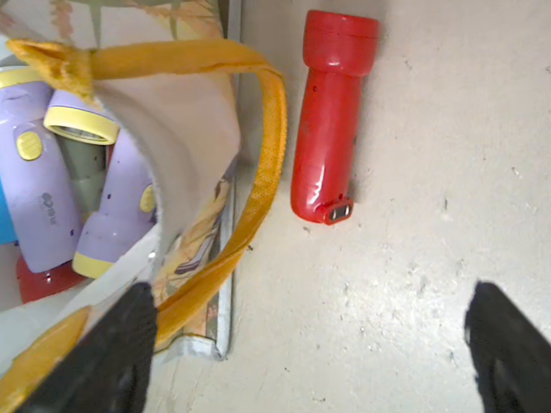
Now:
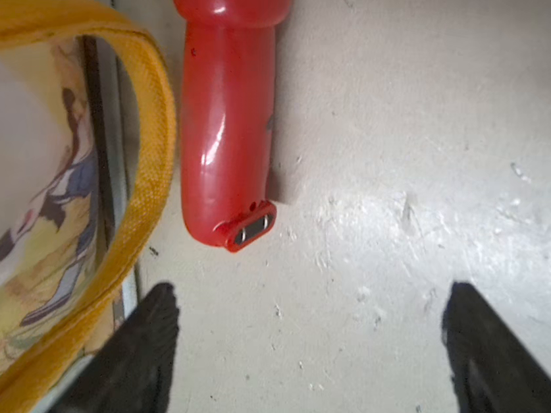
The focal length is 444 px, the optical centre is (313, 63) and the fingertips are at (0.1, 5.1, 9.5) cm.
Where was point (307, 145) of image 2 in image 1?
[376, 160]
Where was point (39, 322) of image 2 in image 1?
[183, 275]
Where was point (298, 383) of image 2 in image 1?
[359, 346]
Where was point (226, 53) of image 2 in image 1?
[334, 90]
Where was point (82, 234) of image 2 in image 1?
[219, 213]
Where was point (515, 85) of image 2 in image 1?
[513, 118]
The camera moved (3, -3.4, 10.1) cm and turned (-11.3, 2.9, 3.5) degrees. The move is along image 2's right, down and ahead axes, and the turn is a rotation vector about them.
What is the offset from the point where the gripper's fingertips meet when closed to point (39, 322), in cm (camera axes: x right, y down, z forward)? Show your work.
In image 1: (183, 275)
Lens distortion: small
Corrected for the turn = (183, 275) rotated by (11.3, -2.9, -3.5) degrees = (178, 185)
Parallax in x = 178 − 39 = 139 px
Pixels from centre = 178 − 313 = -135 px
Depth = (focal length × move right − pixels from centre × move ahead) ÷ parallax = (444 × 3 − (-135) × 10.1) ÷ 139 = (1332 − (-1363.5)) ÷ 139 = 2695.5 ÷ 139 = 19.4 cm
Right of the camera ≈ -12.0 cm
Down from the camera ≈ 10.6 cm
From the fingertips = (right, down, depth) − fingertips = (-12.0, 10.6, 19.4) − (0.1, 5.1, 9.5) = (-12.1, 5.5, 9.9) cm
Between the fingers? no
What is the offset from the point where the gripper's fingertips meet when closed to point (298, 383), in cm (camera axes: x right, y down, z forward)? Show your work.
In image 1: (359, 346)
Lens distortion: small
Corrected for the turn = (359, 346) rotated by (11.3, -2.9, -3.5) degrees = (346, 232)
Parallax in y = 232 − 383 = -151 px
Pixels from centre = 232 − 63 = 169 px
Depth = (focal length × move down − pixels from centre × move ahead) ÷ parallax = (444 × (-3.4) − 169 × 10.1) ÷ (-151) = (-1509.6 − 1706.9) ÷ (-151) = -3216.5 ÷ (-151) = 21.3 cm
Right of the camera ≈ -0.7 cm
Down from the camera ≈ 14.3 cm
From the fingertips = (right, down, depth) − fingertips = (-0.7, 14.3, 21.3) − (0.1, 5.1, 9.5) = (-0.8, 9.2, 11.8) cm
Between the fingers? no
